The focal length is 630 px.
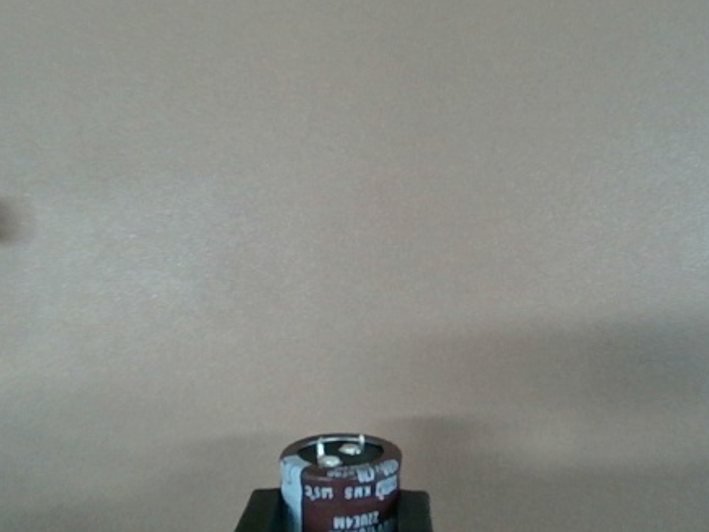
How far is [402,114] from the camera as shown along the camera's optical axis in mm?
235

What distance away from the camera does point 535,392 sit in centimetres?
22.6

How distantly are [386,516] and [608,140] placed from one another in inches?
6.33

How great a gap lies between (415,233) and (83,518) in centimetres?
16.3

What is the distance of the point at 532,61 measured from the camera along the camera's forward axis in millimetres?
234

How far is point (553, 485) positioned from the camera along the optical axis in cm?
22.4

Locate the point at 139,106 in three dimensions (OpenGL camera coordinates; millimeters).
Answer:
(-80, 59, -241)

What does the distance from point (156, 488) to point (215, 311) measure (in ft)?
0.228

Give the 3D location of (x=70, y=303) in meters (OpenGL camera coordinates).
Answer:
(-0.105, -0.014, -0.237)

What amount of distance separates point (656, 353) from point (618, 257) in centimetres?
3.8

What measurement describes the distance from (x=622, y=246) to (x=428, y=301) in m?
0.074

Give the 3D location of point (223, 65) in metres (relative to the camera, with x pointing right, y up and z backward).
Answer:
(-0.048, 0.073, -0.240)

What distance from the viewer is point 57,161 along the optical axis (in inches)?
9.48

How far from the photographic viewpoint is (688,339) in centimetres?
22.5

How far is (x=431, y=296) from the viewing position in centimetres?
23.0

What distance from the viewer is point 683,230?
0.227 meters

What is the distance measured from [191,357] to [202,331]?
11mm

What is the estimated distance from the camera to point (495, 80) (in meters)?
0.234
